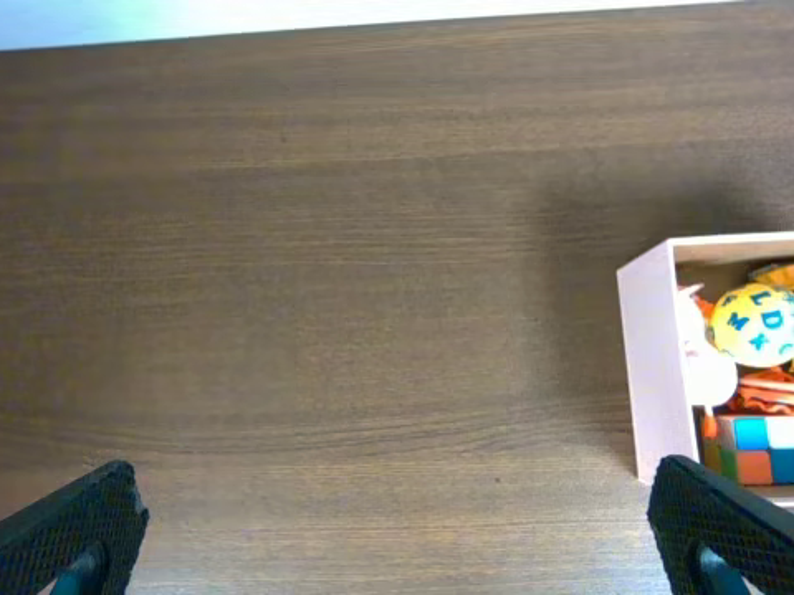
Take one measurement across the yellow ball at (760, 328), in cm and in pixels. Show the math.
Real span ≈ 6.2 cm
Edges: (760, 285), (760, 366)
Span in the image = 366 - 285 = 81 px
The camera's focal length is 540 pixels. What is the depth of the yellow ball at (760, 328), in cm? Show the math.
Depth = focal length × real span / span in the image = 540 × 6.2 / 81 = 41.3 cm
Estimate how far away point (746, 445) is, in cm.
40.8
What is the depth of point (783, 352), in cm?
39.7
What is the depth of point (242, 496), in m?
0.469
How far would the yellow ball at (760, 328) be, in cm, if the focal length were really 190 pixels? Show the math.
Depth = focal length × real span / span in the image = 190 × 6.2 / 81 = 14.5 cm
